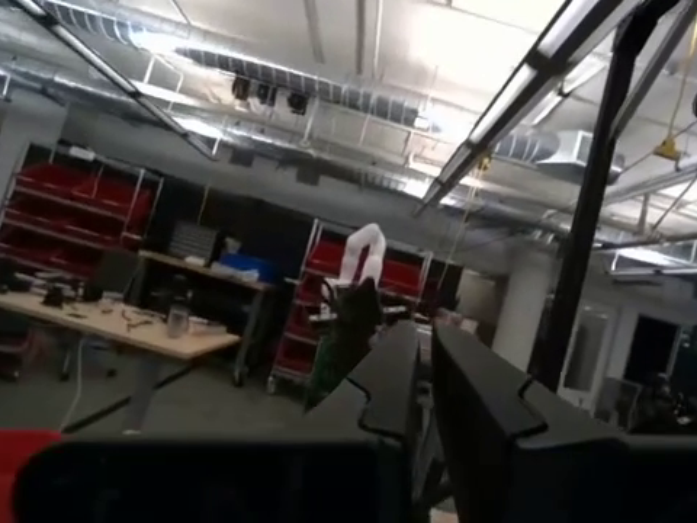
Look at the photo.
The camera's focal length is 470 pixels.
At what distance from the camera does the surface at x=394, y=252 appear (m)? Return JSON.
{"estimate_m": 4.70}
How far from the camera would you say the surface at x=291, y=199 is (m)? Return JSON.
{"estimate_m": 4.87}
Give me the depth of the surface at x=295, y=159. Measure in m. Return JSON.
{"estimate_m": 4.96}
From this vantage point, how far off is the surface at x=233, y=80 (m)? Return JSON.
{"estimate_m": 4.60}
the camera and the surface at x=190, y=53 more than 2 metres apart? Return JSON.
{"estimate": true}
